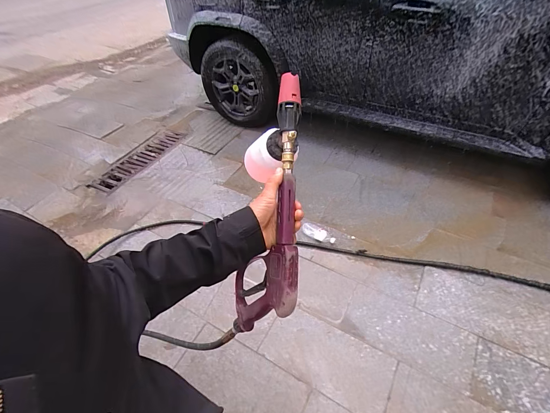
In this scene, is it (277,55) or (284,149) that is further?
(277,55)

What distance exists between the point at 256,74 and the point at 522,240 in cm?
224.0

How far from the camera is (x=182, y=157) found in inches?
102.21

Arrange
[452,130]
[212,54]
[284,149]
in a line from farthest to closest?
[212,54] → [452,130] → [284,149]

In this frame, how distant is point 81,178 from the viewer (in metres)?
2.361

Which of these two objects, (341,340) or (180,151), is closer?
(341,340)

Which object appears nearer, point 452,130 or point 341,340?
point 341,340

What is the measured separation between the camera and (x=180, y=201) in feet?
7.374

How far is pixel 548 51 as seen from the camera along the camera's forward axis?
146.7 centimetres

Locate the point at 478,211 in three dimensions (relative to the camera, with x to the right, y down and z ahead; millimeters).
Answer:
(1424, 35, 2043)

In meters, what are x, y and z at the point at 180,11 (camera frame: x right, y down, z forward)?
(-0.729, -1.500, 2.250)

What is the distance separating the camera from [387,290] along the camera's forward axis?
66.01 inches

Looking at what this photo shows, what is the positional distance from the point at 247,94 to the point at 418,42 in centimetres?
143.9

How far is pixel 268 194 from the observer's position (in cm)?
52.3

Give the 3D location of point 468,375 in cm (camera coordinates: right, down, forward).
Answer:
(90.4, 78.6, 136.4)

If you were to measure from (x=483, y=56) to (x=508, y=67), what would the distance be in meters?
0.146

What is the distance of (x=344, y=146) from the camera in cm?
259.6

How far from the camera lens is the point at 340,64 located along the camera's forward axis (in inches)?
81.82

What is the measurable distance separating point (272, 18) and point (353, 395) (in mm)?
2260

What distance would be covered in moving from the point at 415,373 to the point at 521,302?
0.744m

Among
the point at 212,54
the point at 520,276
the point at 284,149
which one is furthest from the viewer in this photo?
the point at 212,54

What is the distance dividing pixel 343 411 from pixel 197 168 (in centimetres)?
199.8

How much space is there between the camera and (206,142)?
2749 mm
